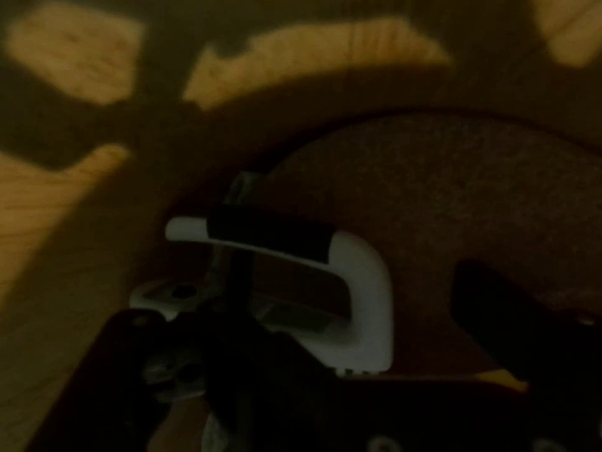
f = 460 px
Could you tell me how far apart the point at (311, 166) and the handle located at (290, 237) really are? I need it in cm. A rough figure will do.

~3 cm

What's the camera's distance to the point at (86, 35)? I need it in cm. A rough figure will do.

~8 cm

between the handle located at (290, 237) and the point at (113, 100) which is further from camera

the handle located at (290, 237)

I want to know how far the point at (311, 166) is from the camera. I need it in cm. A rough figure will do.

~17 cm

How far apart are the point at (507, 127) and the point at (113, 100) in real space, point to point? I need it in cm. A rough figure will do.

~11 cm

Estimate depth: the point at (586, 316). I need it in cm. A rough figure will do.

~13 cm

